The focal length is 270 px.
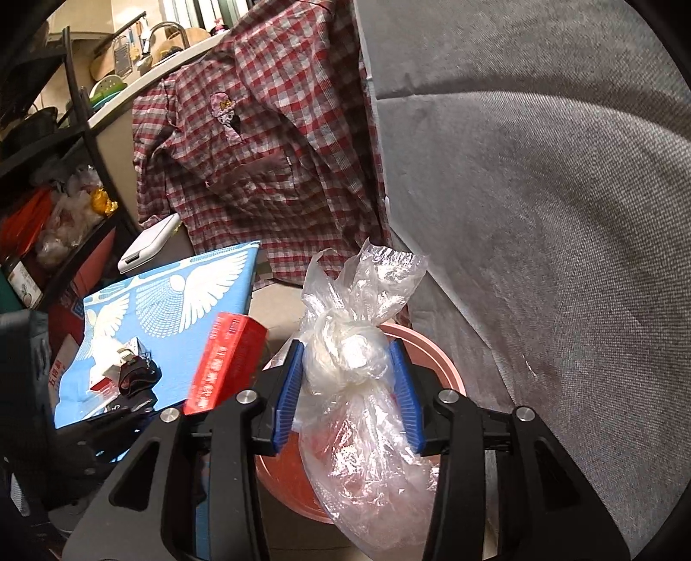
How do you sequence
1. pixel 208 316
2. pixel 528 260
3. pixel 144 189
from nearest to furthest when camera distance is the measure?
1. pixel 528 260
2. pixel 208 316
3. pixel 144 189

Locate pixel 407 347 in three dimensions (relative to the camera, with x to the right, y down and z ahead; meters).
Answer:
(0.079, 0.082, 0.323)

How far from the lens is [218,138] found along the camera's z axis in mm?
566

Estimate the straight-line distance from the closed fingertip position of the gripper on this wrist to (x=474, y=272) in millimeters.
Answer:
124

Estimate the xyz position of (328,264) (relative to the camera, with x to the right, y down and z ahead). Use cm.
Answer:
(-4.7, -5.1, 72.6)

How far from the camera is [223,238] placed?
813mm

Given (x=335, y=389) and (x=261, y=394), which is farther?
(x=335, y=389)

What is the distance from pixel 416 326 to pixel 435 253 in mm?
155

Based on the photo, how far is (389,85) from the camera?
0.746 feet

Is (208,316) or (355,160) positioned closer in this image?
(208,316)

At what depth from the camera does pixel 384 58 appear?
20.7cm

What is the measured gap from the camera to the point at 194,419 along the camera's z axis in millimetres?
65

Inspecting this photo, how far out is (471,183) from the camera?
15.4cm

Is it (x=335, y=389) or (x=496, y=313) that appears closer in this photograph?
(x=335, y=389)

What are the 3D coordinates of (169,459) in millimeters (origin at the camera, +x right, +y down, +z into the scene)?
(-42, 42, 42)

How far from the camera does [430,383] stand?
3.27 inches

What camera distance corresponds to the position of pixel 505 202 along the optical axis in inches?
4.85

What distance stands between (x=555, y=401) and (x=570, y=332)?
0.149 feet

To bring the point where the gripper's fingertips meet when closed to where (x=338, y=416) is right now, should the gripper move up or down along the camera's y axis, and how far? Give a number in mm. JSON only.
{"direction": "down", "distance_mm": 21}

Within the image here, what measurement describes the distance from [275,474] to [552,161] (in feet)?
1.130

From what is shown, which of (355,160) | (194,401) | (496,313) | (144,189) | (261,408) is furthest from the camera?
(144,189)

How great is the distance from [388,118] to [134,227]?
3.059 feet

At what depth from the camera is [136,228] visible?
0.728 metres

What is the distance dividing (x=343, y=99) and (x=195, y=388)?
0.408 metres

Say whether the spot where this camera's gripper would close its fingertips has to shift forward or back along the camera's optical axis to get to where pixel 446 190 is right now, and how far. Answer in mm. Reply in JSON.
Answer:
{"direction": "forward", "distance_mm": 66}

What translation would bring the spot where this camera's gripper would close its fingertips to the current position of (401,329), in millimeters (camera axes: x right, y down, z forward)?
(68, 21, 188)

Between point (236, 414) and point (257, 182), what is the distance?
641 mm
